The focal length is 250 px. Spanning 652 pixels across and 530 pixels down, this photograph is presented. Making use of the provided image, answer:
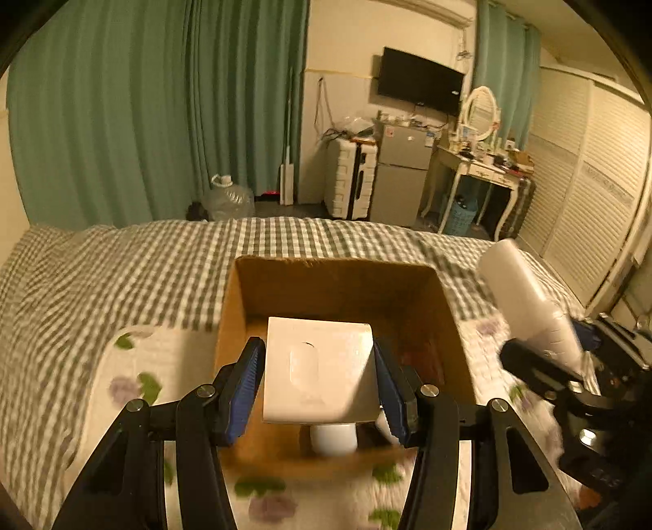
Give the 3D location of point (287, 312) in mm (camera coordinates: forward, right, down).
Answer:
(305, -35, 40)

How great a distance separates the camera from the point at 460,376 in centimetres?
19.8

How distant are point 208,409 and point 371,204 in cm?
185.6

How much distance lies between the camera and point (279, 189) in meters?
2.098

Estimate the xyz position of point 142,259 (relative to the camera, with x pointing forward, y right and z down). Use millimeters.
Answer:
(358, -300, -34)

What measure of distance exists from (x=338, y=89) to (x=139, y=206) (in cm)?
161.0

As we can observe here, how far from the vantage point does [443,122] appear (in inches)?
64.08

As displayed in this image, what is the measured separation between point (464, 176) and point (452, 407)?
234.6 centimetres

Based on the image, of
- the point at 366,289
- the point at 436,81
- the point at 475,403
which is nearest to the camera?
the point at 475,403

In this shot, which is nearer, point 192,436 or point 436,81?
point 192,436

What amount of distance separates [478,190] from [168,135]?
2649mm

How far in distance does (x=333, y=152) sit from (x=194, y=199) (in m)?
1.247

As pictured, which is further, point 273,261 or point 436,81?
point 436,81

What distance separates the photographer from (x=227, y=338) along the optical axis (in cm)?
20.3

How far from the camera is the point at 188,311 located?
0.304 meters

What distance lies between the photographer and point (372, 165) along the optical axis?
154.5cm

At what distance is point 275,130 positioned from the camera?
176.6 cm

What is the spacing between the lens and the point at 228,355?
20.5 centimetres

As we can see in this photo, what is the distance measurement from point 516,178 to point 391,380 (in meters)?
2.359

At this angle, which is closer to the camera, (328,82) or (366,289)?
(366,289)

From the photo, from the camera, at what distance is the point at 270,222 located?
0.462m

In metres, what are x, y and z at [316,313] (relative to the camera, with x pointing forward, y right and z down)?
(0.314, 0.000, 0.043)

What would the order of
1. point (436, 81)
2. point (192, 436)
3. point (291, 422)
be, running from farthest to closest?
point (436, 81)
point (291, 422)
point (192, 436)
